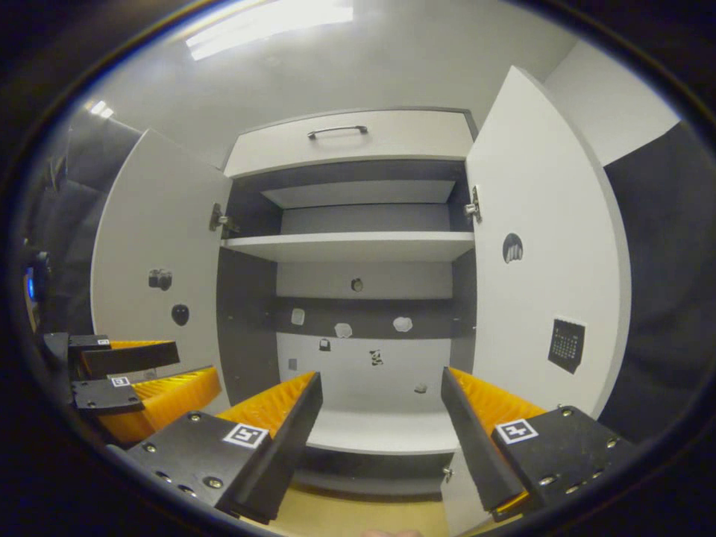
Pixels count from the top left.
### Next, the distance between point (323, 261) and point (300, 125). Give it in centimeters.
39.8cm

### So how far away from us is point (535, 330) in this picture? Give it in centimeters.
17.6cm

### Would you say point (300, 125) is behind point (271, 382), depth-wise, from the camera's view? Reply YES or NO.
NO

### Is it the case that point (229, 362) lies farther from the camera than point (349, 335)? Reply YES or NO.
NO

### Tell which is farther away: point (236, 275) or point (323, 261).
Point (323, 261)

